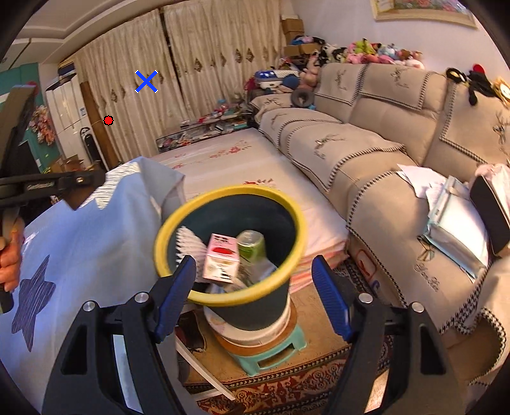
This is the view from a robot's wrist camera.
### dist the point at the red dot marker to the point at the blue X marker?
About 2.6 ft

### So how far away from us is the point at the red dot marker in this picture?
About 6.7 ft

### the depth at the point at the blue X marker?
About 6.4 ft

